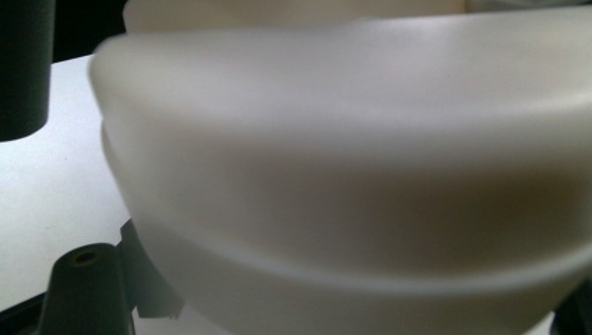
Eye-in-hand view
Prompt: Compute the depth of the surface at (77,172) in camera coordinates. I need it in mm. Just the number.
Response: 194

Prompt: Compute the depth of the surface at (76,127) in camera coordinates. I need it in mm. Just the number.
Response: 236

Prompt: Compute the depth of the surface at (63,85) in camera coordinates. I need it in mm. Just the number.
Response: 296

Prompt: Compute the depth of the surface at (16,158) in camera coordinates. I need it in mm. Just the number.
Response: 206

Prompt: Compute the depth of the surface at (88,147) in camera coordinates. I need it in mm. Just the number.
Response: 215

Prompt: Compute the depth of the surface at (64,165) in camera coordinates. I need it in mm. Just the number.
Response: 199

